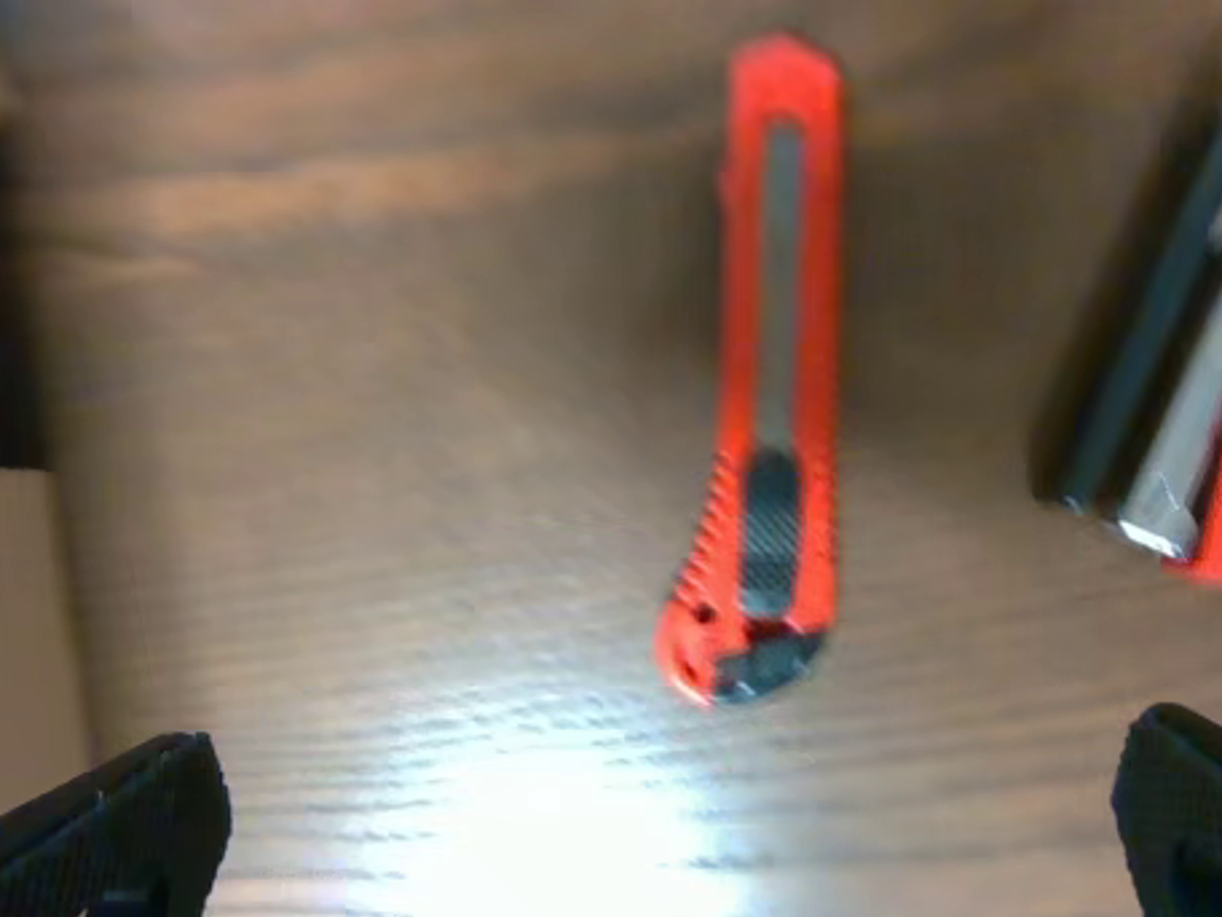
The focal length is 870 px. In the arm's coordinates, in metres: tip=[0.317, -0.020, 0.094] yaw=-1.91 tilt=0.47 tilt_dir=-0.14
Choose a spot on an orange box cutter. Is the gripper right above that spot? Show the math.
Orange box cutter: at (749, 612)
Spot straight below the gripper: (685, 649)
Offset right in the image ≈ 0.014 m
Offset up in the image ≈ 0.009 m
Image right, in the arm's axes = (cos(yaw), sin(yaw)) = (cos(-1.91), sin(-1.91)) = (-0.333, -0.943)
Image up, in the arm's axes = (-sin(yaw), cos(yaw)) = (0.943, -0.333)
Move = offset right × image right + offset up × image up = 0.014 × (-0.333, -0.943) + 0.009 × (0.943, -0.333) = (0.004, -0.016) m
New position = tip + move = (0.317, -0.020) + (0.004, -0.016) = (0.321, -0.036) m
Distance to move = √(0.004² + (-0.016)²) = 0.016 m
Lined up (within 0.02 m)? 0.016 < 0.02, so yes
